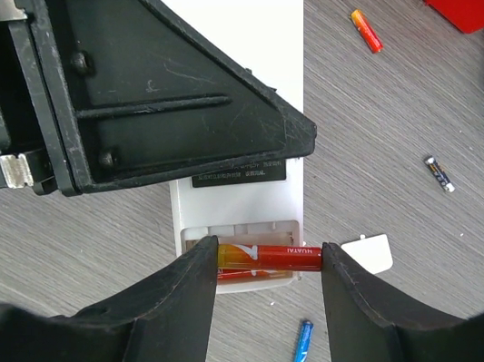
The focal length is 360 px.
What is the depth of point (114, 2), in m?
0.107
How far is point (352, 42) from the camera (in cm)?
33.8
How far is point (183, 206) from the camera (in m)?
0.141
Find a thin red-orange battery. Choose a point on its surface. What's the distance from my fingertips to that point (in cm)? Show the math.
Where the fingertips would meet: pixel (268, 247), depth ≈ 14.9 cm
Thin red-orange battery: pixel (360, 21), depth ≈ 33.0 cm
Ahead = object depth − fingertip depth = 33.0 − 14.9 = 18.1 cm
Right of the fingertips ≈ 8.2 cm
Down from the fingertips ≈ -19.0 cm
Total distance = √(ahead² + right² + down²) = √(18.1² + 8.2² + (-19.0)²) = 27.5 cm
